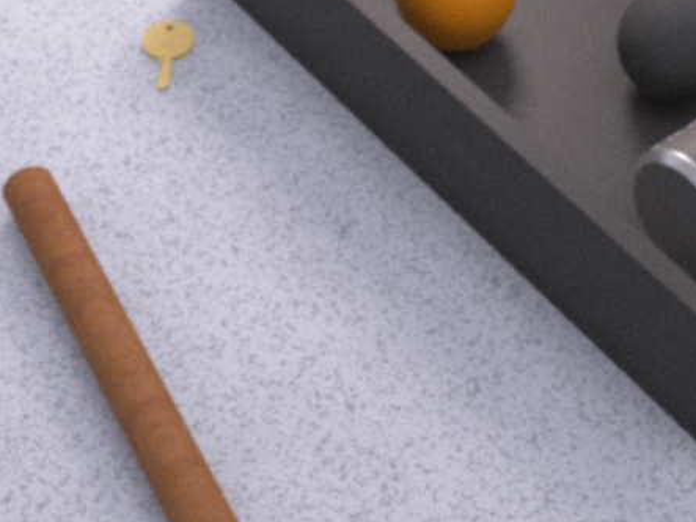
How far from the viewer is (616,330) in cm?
74.5

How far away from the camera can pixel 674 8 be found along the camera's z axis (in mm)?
816

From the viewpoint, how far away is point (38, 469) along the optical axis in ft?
2.419

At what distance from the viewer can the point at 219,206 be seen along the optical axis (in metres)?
0.825

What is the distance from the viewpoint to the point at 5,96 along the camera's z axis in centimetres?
87.4

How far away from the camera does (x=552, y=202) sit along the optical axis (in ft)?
2.416

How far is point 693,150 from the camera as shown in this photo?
747mm

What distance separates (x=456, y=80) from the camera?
76.7 cm

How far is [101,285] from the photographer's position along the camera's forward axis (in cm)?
76.8
